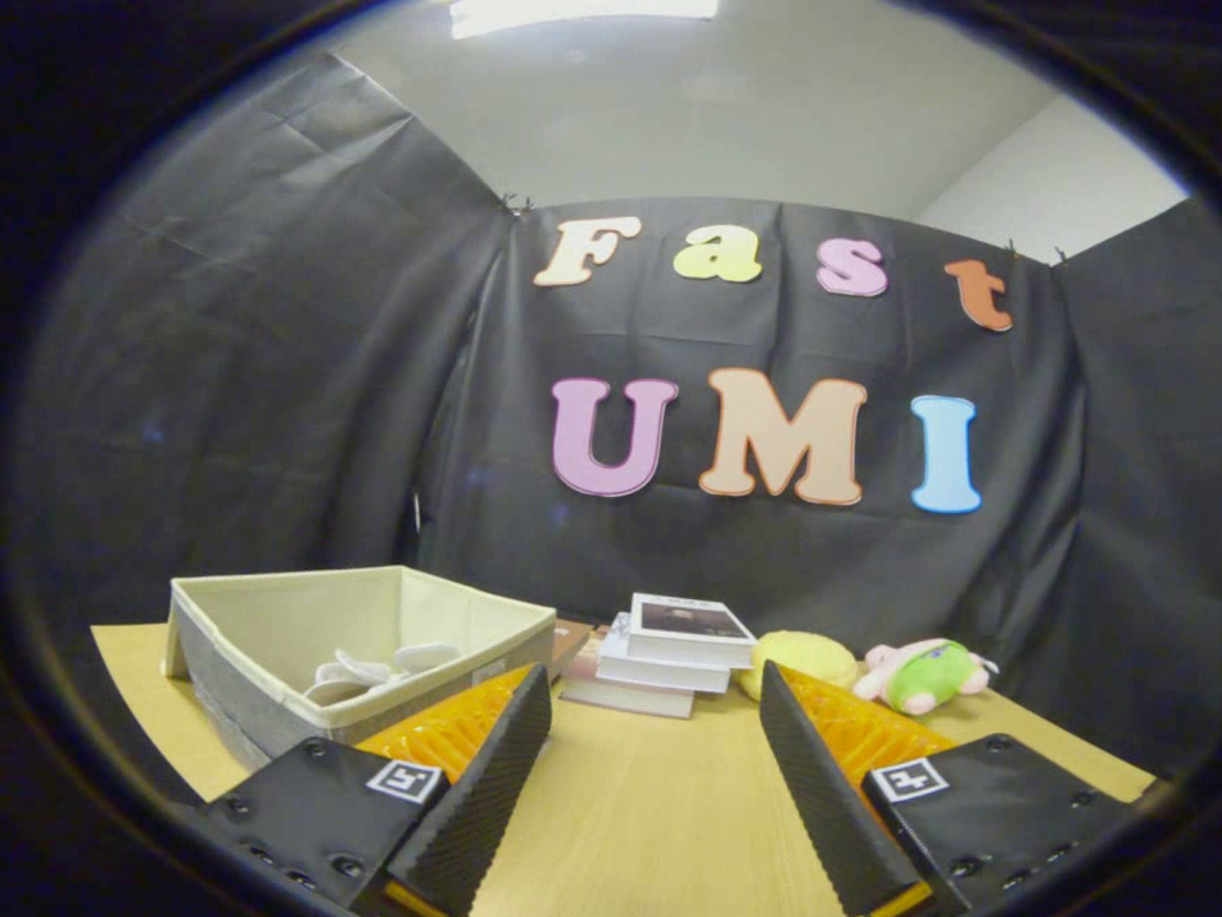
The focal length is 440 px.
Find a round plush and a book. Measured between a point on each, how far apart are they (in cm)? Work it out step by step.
Round plush: at (800, 651), depth ~ 54.6 cm
Book: at (687, 630), depth ~ 56.8 cm
Difference in the image plane ~ 15.6 cm
Depth difference = 56.8 - 54.6 = 2.2 cm
Total distance = sqrt(difference in the image plane**2 + depth difference**2) = sqrt(15.6**2 + 2.2**2) = 15.8 cm
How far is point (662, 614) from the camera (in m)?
0.647
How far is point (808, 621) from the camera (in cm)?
91.1
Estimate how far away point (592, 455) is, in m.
0.982
